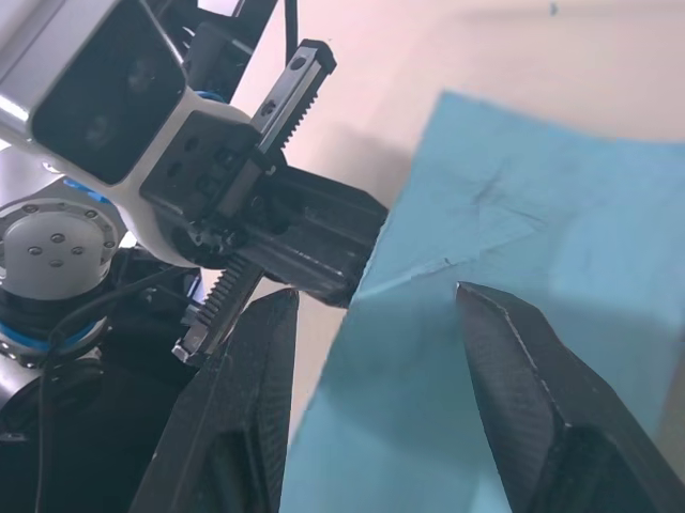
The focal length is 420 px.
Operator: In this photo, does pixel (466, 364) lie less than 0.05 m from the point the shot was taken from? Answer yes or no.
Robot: No.
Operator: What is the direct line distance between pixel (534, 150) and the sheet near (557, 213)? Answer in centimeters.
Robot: Around 2.3 cm.
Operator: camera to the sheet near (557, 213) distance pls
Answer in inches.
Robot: Around 4.3 in.
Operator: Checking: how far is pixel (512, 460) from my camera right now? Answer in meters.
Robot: Around 0.068 m.
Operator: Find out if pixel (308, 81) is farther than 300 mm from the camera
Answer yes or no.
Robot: No.
